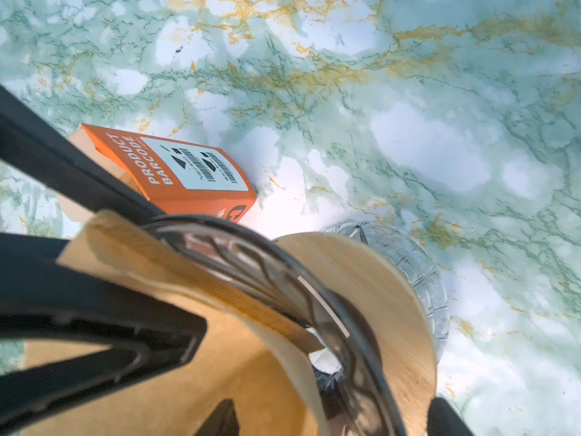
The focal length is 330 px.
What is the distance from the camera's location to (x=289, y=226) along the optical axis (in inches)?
10.21

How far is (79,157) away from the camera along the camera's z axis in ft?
0.303

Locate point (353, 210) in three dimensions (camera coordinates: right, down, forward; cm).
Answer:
(4.8, -0.5, 23.7)

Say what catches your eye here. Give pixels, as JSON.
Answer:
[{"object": "dripper", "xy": [361, 422]}]

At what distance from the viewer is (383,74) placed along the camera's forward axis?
228 mm

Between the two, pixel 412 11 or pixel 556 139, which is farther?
pixel 412 11

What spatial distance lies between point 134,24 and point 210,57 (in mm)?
95

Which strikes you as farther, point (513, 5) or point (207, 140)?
point (207, 140)

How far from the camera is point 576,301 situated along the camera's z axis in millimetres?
175

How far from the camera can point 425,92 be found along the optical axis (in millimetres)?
215

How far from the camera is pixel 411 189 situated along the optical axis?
0.716ft

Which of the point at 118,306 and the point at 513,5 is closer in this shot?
the point at 118,306

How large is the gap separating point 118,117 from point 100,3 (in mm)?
107

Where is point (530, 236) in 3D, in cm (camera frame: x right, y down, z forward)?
(14.9, 1.0, 18.7)

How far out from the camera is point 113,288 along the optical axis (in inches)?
2.83

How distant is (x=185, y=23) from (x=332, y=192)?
19.7cm

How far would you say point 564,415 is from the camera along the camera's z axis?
177 millimetres

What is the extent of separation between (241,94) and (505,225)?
0.715 ft
